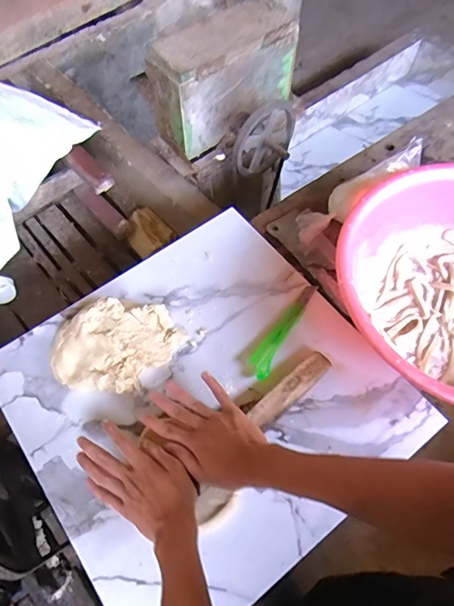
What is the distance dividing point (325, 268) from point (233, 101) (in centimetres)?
57.7

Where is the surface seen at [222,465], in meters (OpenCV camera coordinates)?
(-0.005, 0.196, 0.542)

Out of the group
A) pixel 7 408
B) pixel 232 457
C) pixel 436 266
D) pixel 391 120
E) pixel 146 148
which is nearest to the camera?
pixel 232 457

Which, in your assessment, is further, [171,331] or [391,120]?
[391,120]

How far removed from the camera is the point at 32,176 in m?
1.06

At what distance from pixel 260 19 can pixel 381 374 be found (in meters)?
0.86

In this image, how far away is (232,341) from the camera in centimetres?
69.9

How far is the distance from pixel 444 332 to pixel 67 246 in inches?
39.48

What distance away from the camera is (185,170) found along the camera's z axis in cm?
113.0

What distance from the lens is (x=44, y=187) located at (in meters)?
1.19

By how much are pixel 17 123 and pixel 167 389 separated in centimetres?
80.3

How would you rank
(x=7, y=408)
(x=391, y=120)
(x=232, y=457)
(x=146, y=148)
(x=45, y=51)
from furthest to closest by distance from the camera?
1. (x=391, y=120)
2. (x=45, y=51)
3. (x=146, y=148)
4. (x=7, y=408)
5. (x=232, y=457)

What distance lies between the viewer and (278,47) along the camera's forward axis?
1.05 metres

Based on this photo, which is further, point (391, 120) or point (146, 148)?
point (391, 120)

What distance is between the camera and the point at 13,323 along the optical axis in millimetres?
1145

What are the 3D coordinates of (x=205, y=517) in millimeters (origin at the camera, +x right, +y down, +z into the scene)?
(-28, 274, 572)

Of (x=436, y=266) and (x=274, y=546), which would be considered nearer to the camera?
(x=274, y=546)

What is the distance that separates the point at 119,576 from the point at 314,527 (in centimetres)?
24.9

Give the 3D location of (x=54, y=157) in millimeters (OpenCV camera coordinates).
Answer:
(-418, -354, 1086)

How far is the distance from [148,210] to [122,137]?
0.21 meters

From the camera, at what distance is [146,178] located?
3.821 feet

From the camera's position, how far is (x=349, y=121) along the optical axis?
2235 mm

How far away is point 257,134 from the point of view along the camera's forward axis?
3.613 ft
